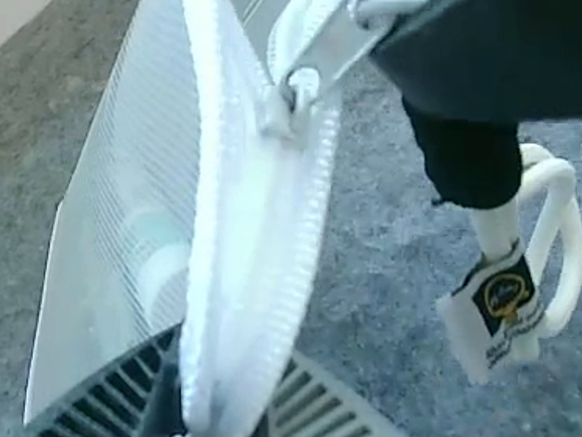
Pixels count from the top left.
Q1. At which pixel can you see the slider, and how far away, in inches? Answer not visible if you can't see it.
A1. (x=291, y=99), 4 in

